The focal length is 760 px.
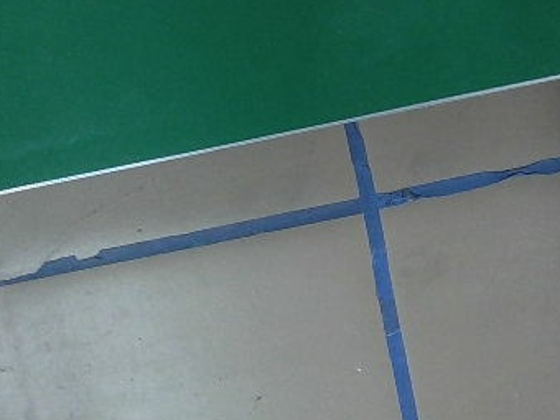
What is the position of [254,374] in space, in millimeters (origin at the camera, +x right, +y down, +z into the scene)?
(-17, 108, 495)

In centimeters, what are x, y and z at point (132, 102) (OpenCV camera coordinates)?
(-7.9, -5.7, 41.5)

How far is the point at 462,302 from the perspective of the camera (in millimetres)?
487

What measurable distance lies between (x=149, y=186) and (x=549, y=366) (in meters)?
0.284

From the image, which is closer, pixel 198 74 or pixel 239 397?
pixel 198 74

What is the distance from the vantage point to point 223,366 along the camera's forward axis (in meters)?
0.496

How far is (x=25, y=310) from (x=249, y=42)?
23.3 centimetres

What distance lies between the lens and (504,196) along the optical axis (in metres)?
0.482

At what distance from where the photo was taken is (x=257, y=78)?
411mm

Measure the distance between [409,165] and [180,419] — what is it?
223 millimetres

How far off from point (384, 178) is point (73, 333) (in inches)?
8.90

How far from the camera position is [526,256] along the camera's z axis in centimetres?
48.4

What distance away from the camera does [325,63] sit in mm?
409

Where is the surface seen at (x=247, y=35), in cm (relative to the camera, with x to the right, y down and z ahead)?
(-1.7, -9.3, 41.1)

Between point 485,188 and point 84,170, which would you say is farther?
point 485,188

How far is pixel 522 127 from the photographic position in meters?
0.480

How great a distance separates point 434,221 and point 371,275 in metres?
0.053

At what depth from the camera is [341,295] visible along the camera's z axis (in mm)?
490

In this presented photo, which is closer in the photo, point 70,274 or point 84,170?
point 84,170

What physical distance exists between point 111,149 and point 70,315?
0.455 ft

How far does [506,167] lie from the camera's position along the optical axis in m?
0.482
